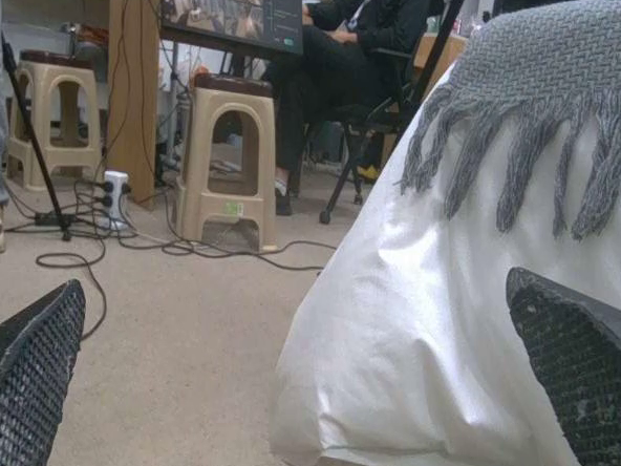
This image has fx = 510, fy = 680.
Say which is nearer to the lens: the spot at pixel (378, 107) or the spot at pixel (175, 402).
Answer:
the spot at pixel (175, 402)
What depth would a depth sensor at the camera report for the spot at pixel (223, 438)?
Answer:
about 83.3 cm
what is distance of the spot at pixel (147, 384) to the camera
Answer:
about 92.4 cm
